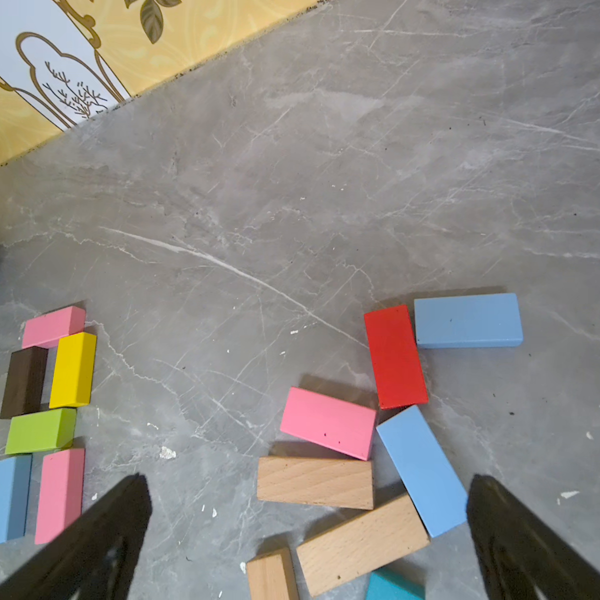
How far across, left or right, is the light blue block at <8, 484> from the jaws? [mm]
left 252
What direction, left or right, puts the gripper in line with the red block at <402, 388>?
right
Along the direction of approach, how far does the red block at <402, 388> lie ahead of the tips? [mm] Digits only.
106
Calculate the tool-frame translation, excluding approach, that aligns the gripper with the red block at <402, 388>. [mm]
right 62, down 53
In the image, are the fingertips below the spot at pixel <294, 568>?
no
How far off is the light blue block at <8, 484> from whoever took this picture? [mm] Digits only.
288
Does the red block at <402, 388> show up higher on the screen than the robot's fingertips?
yes
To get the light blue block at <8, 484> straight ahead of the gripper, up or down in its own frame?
down
